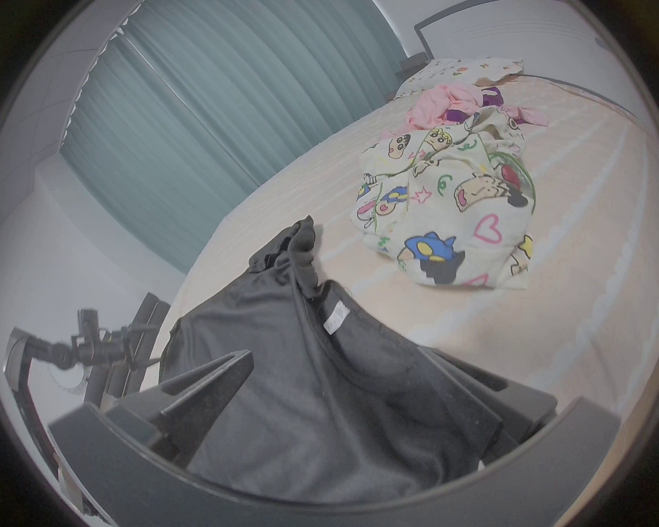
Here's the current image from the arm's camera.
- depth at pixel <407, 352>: 12.0cm
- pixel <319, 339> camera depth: 16.1cm
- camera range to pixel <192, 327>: 35.0cm
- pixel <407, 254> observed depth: 13.8cm
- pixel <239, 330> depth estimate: 24.9cm
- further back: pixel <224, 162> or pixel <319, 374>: pixel <224, 162>
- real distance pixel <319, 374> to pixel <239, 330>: 16.9cm
